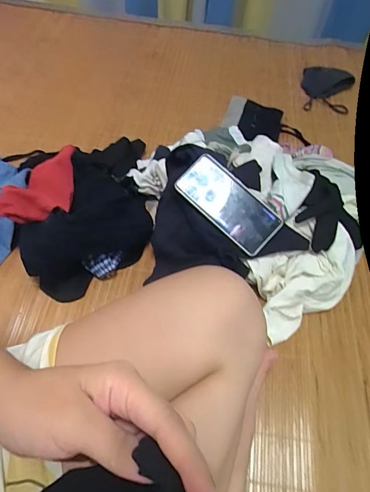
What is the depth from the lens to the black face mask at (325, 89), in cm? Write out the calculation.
Edge pixels: (300, 83), (354, 83)
Actual size across the view ≈ 13.9 cm
Size in the image = 354 - 300 = 54 px
Focal length ≈ 340 px
Depth = focal length * actual size / size in the image = 340 * 13.9 / 54 = 87.5 cm
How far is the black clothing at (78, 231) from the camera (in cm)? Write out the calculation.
Edge pixels: (145, 146), (40, 289)
Actual size across the view ≈ 29.6 cm
Size in the image = sqrt((145 - 40)^2 + (289 - 146)^2) = 177 px
Depth = focal length * actual size / size in the image = 340 * 29.6 / 177 = 56.9 cm
